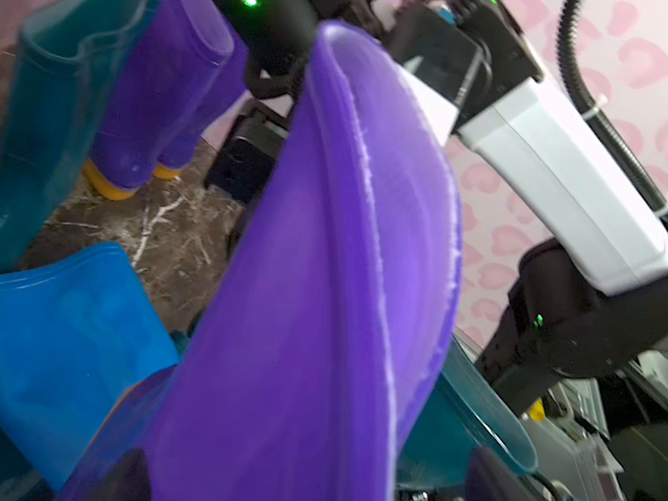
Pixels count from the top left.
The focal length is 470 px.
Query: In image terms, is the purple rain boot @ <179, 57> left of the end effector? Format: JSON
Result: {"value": true}
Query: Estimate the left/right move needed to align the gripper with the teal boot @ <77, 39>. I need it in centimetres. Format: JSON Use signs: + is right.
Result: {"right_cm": -16.8}
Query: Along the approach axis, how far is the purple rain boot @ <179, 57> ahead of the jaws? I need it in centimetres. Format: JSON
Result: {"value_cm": 40.1}
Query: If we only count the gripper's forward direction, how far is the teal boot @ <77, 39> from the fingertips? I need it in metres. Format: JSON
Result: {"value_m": 0.298}
